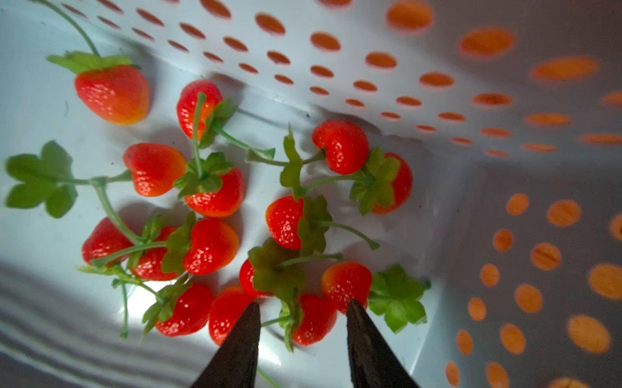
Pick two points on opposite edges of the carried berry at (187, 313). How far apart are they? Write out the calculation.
Actual size ~ 1.8 cm
Edge pixels: (176, 303), (203, 327)
Apparent size = sqrt((203 - 176)**2 + (327 - 303)**2) = 36 px
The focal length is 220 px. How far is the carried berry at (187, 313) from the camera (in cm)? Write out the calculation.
Distance = focal length * actual size / apparent size = 220 * 1.8 / 36 = 11.0 cm
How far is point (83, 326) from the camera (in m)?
0.127
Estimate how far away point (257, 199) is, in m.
0.113
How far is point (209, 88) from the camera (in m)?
0.098
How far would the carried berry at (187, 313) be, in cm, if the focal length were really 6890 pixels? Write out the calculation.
Distance = focal length * actual size / apparent size = 6890 * 1.8 / 36 = 344.5 cm
